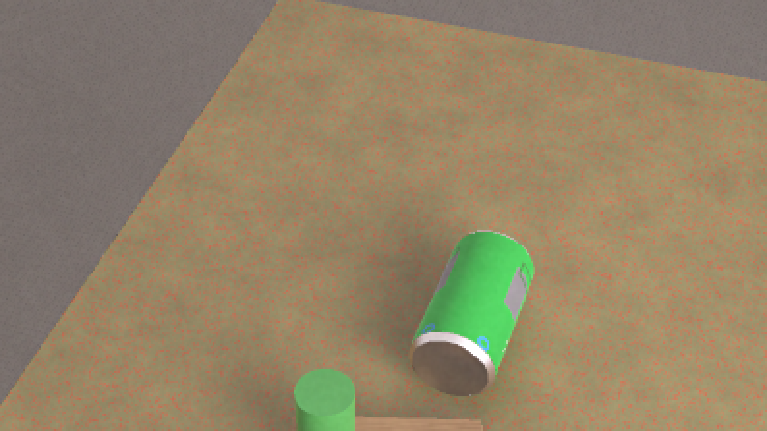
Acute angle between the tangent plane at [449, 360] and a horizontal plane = 90°
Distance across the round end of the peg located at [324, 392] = 1.6 inches
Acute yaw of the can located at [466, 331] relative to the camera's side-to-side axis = 71°
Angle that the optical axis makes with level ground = 42°
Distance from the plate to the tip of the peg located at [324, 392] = 2.5 inches
